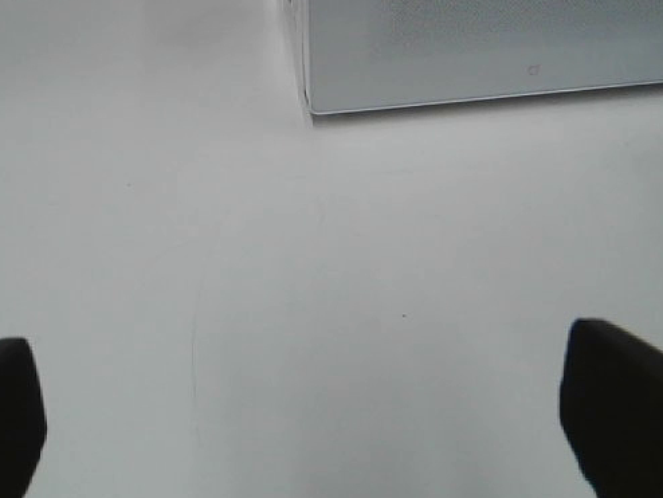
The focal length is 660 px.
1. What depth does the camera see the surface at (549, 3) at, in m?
0.486 m, roughly.
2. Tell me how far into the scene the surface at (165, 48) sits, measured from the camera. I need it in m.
Close to 0.635 m.
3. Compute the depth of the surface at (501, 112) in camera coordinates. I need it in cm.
Roughly 56.0 cm from the viewpoint.
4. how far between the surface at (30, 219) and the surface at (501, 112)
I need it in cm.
Around 38.6 cm.
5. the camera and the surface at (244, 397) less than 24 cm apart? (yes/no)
no
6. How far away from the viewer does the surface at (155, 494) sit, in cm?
36.1 cm from the camera.
